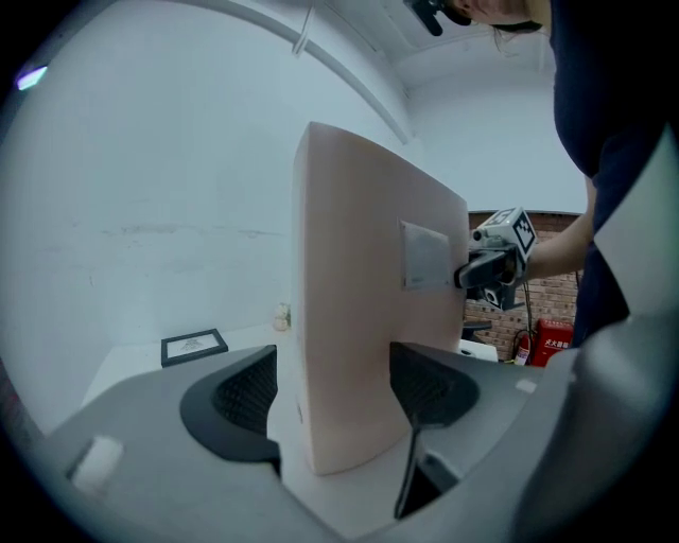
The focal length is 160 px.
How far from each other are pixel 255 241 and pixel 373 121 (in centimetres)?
118.2

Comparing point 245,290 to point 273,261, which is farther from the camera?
point 273,261

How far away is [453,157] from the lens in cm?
114.0

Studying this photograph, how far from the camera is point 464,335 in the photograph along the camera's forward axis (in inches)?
29.76

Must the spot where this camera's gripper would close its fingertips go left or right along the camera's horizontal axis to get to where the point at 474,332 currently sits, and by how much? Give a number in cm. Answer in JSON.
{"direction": "right", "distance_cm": 82.8}

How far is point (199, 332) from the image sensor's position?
0.345 metres

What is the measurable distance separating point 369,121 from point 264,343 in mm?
1350

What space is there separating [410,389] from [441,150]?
1.948 metres

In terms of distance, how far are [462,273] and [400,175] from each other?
14.7 cm

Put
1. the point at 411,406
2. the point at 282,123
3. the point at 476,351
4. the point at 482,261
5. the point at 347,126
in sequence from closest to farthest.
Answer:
the point at 411,406 → the point at 482,261 → the point at 476,351 → the point at 282,123 → the point at 347,126

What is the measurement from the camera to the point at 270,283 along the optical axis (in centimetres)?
49.8

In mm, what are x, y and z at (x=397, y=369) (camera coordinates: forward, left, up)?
(80, -35, -59)

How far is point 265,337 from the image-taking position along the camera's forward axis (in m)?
0.407

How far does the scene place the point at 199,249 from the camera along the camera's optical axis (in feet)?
1.122

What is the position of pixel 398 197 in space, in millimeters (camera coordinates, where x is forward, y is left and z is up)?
(100, -42, 48)

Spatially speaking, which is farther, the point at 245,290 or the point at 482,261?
the point at 245,290

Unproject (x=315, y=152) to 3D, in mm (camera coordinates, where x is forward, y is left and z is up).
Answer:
(72, 11, 60)

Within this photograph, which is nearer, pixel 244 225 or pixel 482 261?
pixel 482 261

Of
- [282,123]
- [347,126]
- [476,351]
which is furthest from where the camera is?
[347,126]

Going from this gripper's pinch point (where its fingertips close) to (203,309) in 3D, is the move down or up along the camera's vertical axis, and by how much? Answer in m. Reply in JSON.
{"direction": "down", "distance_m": 0.058}

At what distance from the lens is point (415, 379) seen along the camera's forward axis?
0.064 metres

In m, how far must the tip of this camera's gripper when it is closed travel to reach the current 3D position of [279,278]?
0.457

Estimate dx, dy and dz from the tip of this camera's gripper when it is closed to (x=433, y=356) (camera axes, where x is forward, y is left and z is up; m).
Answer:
(-0.051, -0.035, 0.014)

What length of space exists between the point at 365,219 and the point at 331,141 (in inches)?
1.91

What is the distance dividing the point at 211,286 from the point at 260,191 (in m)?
0.317

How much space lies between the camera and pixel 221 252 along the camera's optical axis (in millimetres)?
383

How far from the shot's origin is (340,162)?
79mm
